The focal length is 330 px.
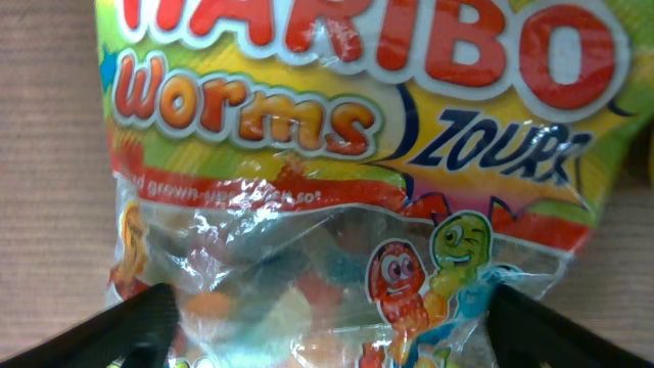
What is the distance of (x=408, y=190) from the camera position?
2.92 inches

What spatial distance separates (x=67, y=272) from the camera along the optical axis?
0.111 metres

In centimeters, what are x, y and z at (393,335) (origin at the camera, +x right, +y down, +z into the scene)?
(1.6, 3.7, 8.1)

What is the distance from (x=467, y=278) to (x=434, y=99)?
0.141 ft

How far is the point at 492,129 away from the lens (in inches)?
2.78

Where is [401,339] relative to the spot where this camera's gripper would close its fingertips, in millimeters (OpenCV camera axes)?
(18, 4, -14)

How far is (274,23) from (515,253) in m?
0.076

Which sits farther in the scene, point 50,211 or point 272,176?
point 50,211

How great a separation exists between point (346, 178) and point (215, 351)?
2.24 inches

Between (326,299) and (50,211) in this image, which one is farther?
(50,211)

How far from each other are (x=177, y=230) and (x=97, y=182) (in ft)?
0.155

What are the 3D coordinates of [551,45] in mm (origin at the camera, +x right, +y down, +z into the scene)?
(46, -29, 68)

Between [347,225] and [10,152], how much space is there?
0.357ft

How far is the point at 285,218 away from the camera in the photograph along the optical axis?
75 mm

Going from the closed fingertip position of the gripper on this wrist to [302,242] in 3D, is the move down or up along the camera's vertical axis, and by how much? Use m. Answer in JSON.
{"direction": "up", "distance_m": 0.020}

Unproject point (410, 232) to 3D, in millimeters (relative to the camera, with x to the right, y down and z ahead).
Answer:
(18, 11, 76)

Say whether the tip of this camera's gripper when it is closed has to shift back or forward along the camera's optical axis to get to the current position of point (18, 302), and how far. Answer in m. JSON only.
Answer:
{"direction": "forward", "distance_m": 0.020}

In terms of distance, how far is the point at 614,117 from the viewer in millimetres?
71

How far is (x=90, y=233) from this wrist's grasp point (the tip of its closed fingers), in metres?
0.080

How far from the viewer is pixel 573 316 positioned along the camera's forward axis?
0.350 ft

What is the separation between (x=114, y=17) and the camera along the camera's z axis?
0.073 m

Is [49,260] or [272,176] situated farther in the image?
[49,260]

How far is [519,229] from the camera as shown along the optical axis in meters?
0.079

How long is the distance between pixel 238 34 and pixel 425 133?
44mm

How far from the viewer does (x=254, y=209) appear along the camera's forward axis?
7.5 cm
